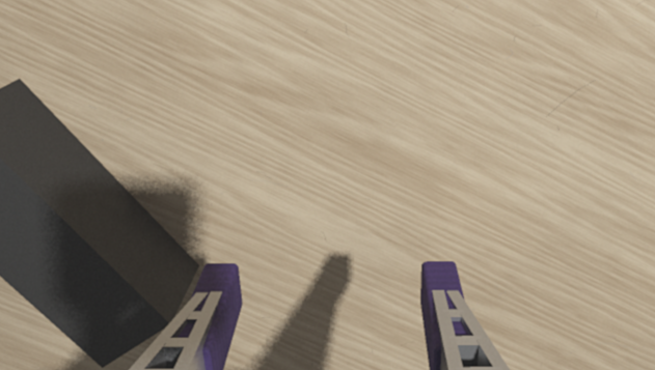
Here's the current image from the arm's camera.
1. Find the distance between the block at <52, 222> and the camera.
~9.2 inches
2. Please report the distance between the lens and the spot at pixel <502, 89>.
~9.5 inches
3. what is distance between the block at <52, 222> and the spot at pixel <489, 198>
~6.7 inches
